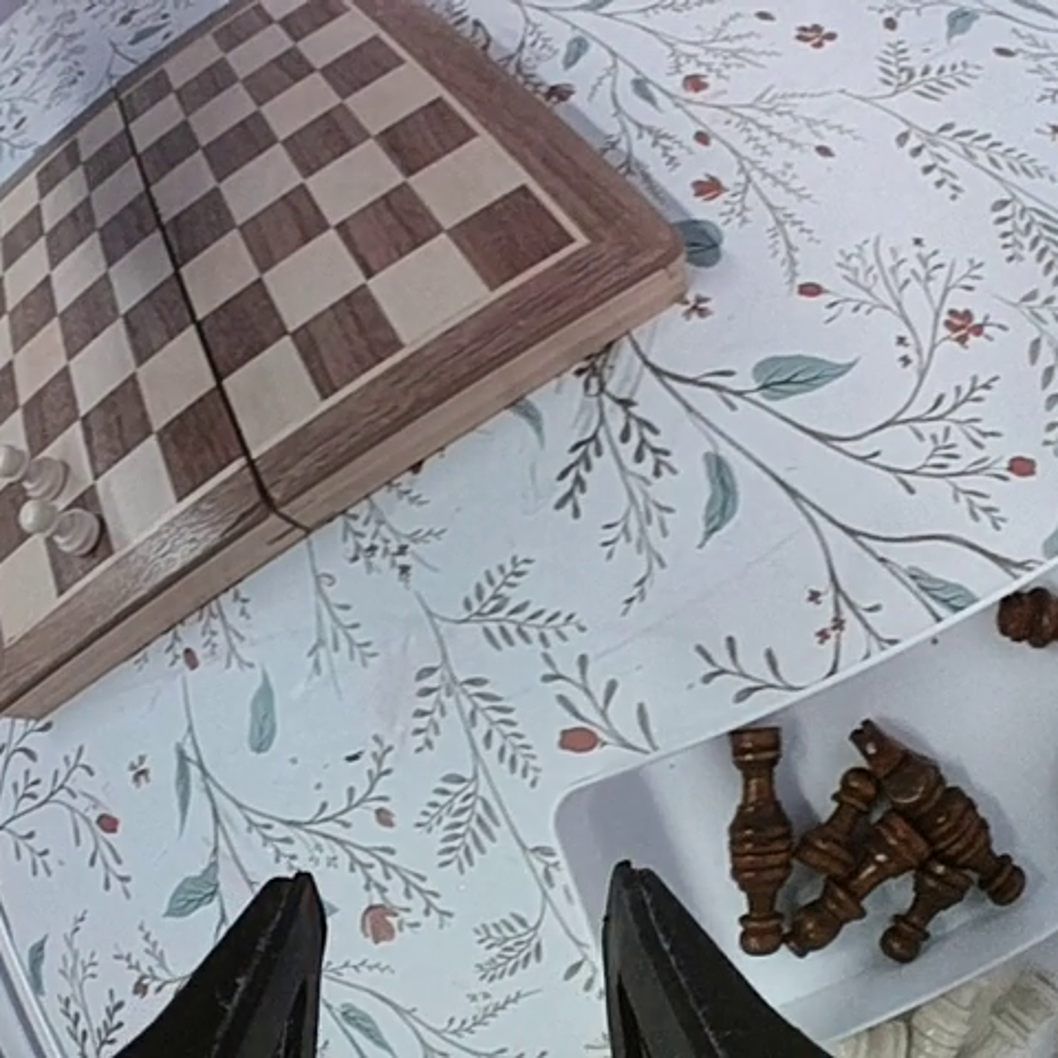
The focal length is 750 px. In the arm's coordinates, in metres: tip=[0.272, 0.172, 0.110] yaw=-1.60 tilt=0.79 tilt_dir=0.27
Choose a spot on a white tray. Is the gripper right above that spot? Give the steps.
White tray: pixel (977, 699)
Going straight down, the gripper lands at: (571, 830)
Gap right in the picture ≈ 0.112 m
Gap up in the picture ≈ 0.023 m
Picture right, in the arm's axes = (cos(yaw), sin(yaw)) = (cos(-1.60), sin(-1.60)) = (-0.029, -1.000)
Picture up, in the arm's axes = (-sin(yaw), cos(yaw)) = (1.000, -0.029)
Move = gap right × picture right + gap up × picture up = 0.112 × (-0.029, -1.000) + 0.023 × (1.000, -0.029) = (0.020, -0.113) m
Goal = tip + move = (0.272, 0.172) + (0.020, -0.113) = (0.292, 0.059) m
Length of the move = √(0.020² + (-0.113)²) = 0.115 m
Lined up (within 0.02 m)? 0.115 ≥ 0.02, so no
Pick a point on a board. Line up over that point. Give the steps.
Board: pixel (320, 241)
Going straight down, the gripper lands at: (571, 830)
Gap right in the picture ≈ -0.067 m
Gap up in the picture ≈ 0.186 m
Picture right, in the arm's axes = (cos(yaw), sin(yaw)) = (cos(-1.60), sin(-1.60)) = (-0.029, -1.000)
Picture up, in the arm's axes = (-sin(yaw), cos(yaw)) = (1.000, -0.029)
Move = gap right × picture right + gap up × picture up = -0.067 × (-0.029, -1.000) + 0.186 × (1.000, -0.029) = (0.188, 0.062) m
Goal = tip + move = (0.272, 0.172) + (0.188, 0.062) = (0.460, 0.234) m
Length of the move = √(0.188² + 0.062²) = 0.198 m
Lined up before the move (within 0.02 m)? 0.198 ≥ 0.02, so no
